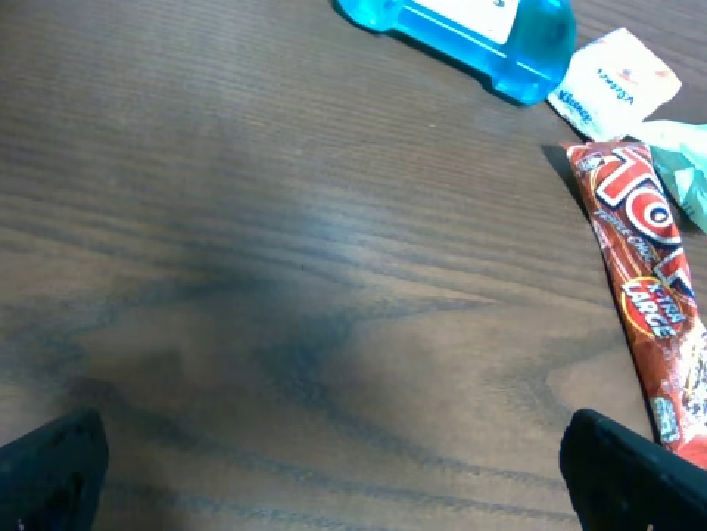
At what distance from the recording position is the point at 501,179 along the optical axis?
0.259 meters

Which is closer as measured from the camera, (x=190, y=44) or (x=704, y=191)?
(x=190, y=44)

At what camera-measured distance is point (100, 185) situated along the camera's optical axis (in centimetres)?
19.0

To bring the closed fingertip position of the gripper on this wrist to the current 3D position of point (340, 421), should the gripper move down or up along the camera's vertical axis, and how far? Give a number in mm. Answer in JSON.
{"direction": "down", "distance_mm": 26}

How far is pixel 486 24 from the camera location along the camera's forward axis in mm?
257

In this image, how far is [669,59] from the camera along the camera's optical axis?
0.356 meters

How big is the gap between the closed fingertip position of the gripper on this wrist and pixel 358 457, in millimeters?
96

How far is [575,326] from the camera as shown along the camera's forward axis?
0.237 metres

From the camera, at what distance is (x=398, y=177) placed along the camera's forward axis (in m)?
0.238

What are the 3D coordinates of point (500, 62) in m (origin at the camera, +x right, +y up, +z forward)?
(0.079, 0.110, 0.264)

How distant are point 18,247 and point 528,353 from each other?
0.711ft

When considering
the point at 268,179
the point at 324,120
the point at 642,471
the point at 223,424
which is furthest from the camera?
the point at 324,120

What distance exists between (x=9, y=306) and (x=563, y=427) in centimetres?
22.8

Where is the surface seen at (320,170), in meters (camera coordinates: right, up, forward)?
(-0.016, 0.045, 0.226)

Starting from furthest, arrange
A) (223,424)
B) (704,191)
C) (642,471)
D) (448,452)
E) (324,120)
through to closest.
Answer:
(704,191), (324,120), (448,452), (223,424), (642,471)

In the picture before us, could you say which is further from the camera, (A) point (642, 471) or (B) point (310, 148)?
(B) point (310, 148)

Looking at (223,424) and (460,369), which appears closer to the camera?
(223,424)

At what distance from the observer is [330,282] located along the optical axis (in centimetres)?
20.6

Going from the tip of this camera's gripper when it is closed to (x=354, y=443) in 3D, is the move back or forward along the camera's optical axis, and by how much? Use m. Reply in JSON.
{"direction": "forward", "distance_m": 0.089}

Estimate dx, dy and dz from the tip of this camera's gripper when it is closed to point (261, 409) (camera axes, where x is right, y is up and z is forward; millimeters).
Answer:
(-29, -20, 83)

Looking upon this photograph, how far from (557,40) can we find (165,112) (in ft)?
0.700

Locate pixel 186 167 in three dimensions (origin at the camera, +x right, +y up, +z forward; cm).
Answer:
(-7.3, 4.3, 20.5)

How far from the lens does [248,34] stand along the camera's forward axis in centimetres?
24.4

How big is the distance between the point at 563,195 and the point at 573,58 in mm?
83

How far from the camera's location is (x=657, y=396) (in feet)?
0.747

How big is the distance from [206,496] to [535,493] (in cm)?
13.2

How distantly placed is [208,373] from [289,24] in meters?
0.189
